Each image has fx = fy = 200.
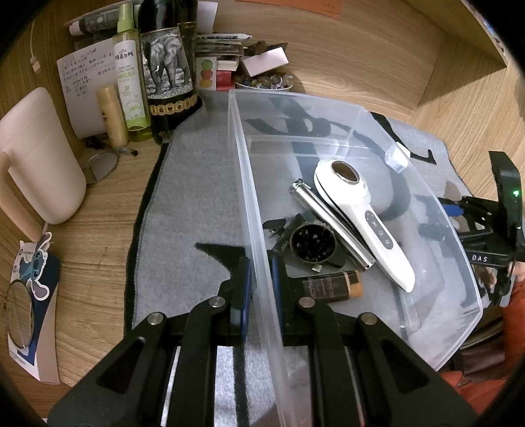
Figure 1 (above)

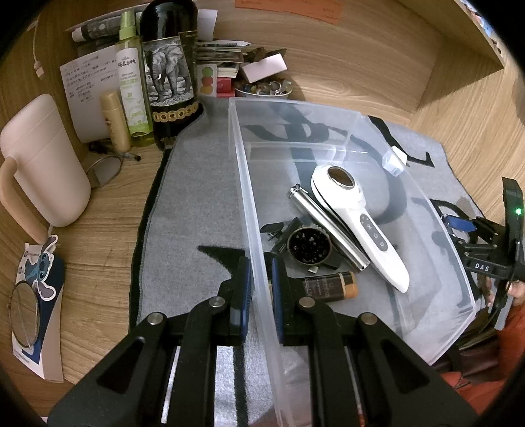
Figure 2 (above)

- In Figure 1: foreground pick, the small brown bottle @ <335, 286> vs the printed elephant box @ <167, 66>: the small brown bottle
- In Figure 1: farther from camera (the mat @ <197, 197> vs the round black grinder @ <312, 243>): the mat
